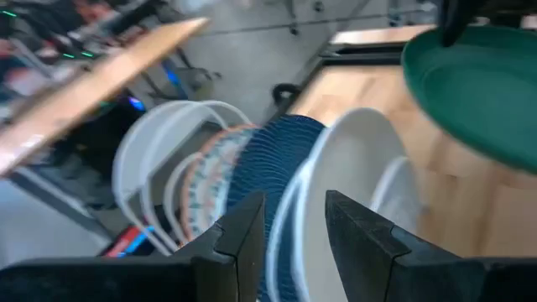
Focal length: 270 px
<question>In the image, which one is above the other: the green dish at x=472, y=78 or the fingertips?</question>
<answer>the green dish at x=472, y=78</answer>
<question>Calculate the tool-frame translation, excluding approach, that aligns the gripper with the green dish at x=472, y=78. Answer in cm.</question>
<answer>right 22.5 centimeters; up 3.1 centimeters</answer>
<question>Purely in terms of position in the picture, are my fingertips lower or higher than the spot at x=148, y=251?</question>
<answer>higher</answer>
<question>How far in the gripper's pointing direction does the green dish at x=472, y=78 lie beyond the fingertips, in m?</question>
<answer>0.230 meters</answer>
